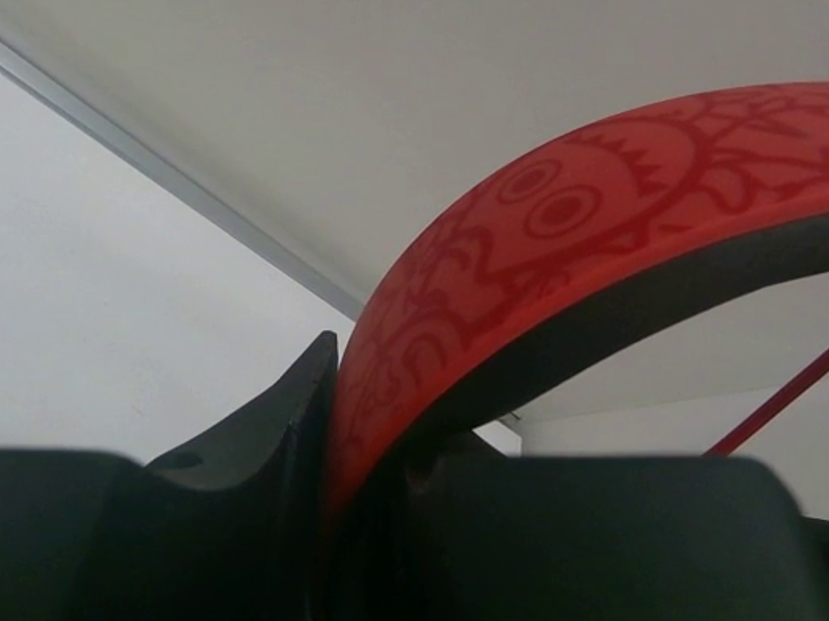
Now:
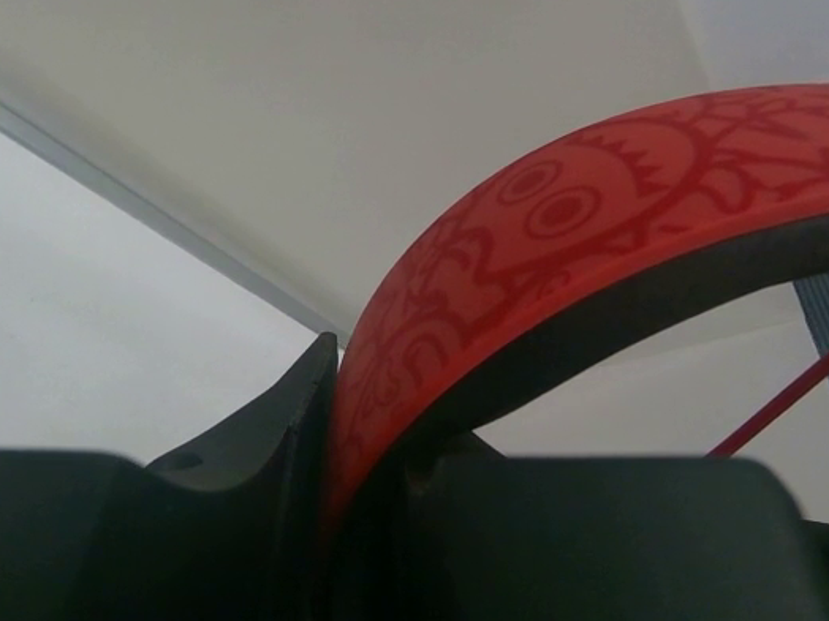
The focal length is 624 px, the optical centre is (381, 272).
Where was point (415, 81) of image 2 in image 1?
[513, 89]
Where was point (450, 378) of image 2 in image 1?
on the gripper
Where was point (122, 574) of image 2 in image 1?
on the gripper
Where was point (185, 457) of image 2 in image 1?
on the gripper
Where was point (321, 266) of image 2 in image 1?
hidden
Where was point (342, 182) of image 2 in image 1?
[426, 194]
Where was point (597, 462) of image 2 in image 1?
on the gripper
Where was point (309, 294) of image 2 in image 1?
hidden
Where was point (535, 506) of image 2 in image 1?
on the gripper
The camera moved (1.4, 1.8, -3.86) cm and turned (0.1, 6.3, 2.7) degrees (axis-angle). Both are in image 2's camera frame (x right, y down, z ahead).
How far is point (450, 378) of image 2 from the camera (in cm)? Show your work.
Match in image 1: it moves with the camera, so can't triangulate
Estimated depth: about 7.1 cm
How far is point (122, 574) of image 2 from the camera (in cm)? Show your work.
Match in image 1: it moves with the camera, so can't triangulate
Estimated depth: about 3.6 cm
